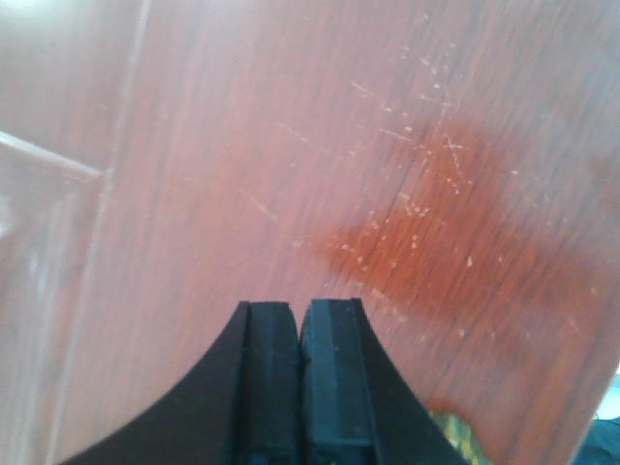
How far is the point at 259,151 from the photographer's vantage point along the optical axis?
0.203 m

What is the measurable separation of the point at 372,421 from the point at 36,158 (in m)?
0.221

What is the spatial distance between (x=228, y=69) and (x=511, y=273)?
140 mm

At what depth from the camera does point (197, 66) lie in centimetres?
20.6

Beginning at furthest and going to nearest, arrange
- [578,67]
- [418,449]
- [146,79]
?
[146,79] > [578,67] > [418,449]

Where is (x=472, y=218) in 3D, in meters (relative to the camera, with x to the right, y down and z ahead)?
(0.066, 0.002, 0.184)

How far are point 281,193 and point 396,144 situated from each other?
0.051 m

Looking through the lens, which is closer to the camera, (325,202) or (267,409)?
(267,409)

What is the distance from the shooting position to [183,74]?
208 mm

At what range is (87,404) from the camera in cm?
24.3

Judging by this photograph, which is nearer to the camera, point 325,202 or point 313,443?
point 313,443

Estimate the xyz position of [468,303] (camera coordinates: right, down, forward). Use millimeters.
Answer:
(66, 36, 188)

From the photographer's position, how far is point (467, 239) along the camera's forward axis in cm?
18.7

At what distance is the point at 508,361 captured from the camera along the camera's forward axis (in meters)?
0.186

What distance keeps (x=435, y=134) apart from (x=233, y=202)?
8.8cm

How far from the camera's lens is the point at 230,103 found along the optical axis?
20.4cm

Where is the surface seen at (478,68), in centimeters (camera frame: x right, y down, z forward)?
(6.6, -5.3, 17.9)

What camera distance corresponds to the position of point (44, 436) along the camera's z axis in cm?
25.1

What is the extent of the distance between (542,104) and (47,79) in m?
0.213

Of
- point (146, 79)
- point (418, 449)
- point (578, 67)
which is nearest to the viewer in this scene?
point (418, 449)

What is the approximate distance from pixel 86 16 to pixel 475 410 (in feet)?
0.774

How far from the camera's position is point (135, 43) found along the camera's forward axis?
0.214 meters
